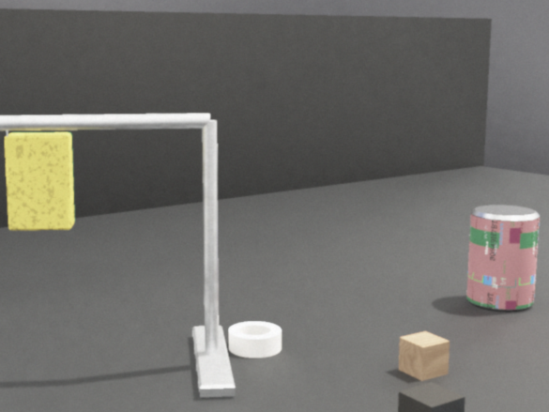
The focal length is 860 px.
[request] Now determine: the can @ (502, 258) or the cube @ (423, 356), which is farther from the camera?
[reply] the can
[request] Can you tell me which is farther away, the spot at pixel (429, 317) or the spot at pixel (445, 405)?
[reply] the spot at pixel (429, 317)
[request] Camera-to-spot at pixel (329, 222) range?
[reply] 1.452 m
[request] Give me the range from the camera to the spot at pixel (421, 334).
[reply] 0.800 m
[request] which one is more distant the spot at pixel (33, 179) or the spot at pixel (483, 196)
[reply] the spot at pixel (483, 196)
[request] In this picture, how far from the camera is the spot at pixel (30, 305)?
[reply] 0.980 m
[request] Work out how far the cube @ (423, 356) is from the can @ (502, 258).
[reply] 0.237 m
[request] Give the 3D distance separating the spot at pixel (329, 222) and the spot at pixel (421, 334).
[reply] 0.660 m
